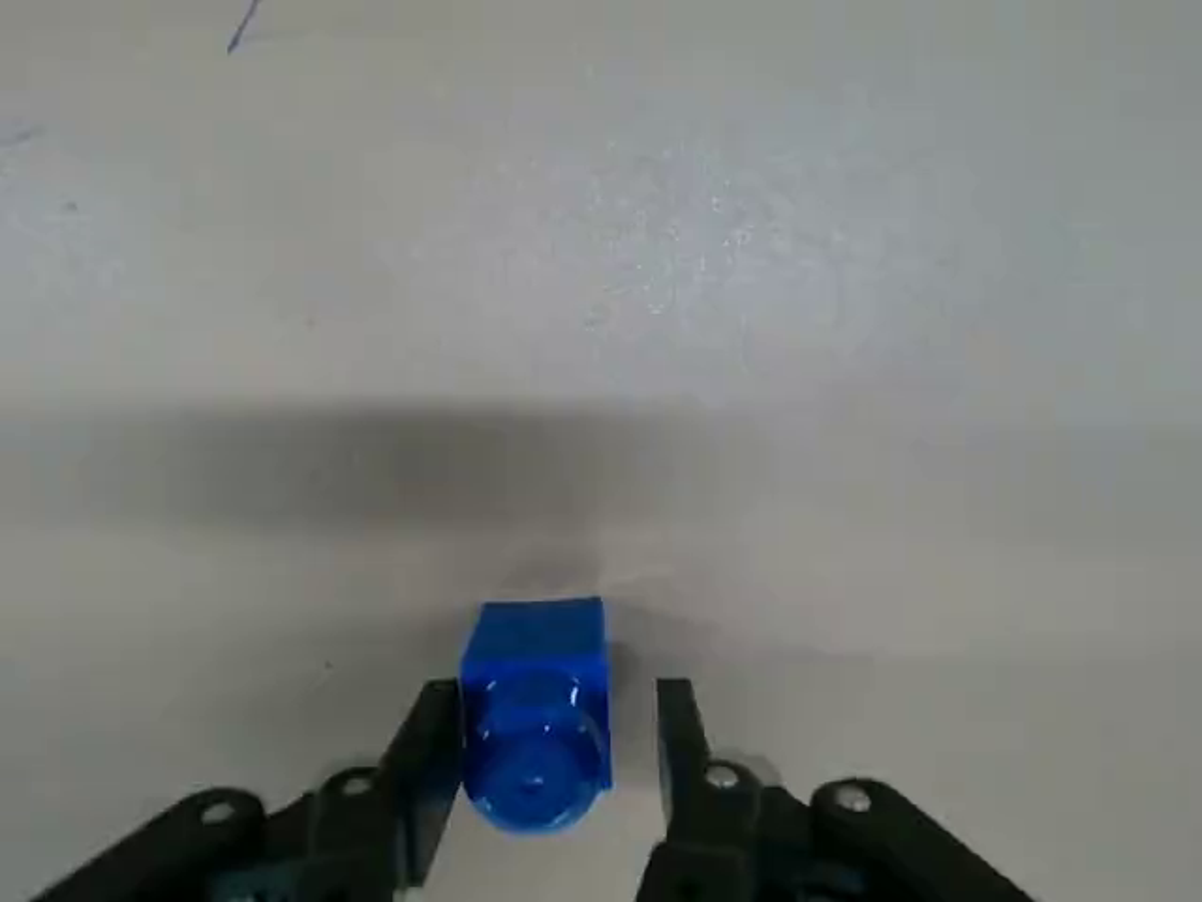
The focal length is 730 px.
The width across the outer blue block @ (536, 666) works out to 1.1 in.
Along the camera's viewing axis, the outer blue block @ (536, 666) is 5.7 in out.
